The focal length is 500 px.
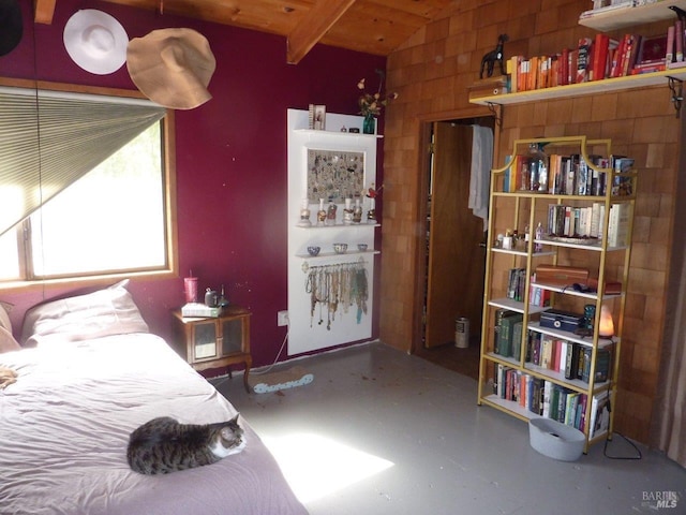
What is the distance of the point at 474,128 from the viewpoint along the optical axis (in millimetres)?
4562

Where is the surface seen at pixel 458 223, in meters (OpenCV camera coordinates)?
(1.05, -0.31, 4.59)

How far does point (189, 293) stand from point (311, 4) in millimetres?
2138

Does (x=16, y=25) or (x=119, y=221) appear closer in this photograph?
(x=16, y=25)

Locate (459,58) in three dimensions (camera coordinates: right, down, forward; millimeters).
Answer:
(873, -1493, 3768)

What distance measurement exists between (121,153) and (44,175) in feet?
1.72

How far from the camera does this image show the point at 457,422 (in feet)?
10.4

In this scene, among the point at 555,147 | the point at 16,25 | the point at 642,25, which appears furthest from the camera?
the point at 555,147

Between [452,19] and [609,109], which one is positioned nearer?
[609,109]

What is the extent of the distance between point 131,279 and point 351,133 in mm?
2000

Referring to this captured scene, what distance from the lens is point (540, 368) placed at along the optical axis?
3.06 metres

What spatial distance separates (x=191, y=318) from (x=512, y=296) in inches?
82.4

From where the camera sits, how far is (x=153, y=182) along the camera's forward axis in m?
3.43

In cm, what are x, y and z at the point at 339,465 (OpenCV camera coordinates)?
(-2, 110, 266)

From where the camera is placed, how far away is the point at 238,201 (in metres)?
3.72

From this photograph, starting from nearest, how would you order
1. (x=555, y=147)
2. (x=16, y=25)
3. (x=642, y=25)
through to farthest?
1. (x=16, y=25)
2. (x=642, y=25)
3. (x=555, y=147)

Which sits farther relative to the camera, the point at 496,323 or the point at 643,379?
the point at 496,323

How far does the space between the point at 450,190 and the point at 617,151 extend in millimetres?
1702

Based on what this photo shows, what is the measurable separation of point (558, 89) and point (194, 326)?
8.64 feet

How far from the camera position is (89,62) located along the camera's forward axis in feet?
9.88

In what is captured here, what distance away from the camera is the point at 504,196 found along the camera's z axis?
3469mm

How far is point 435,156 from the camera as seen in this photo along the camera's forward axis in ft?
14.1

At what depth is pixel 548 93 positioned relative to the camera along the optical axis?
3033 mm
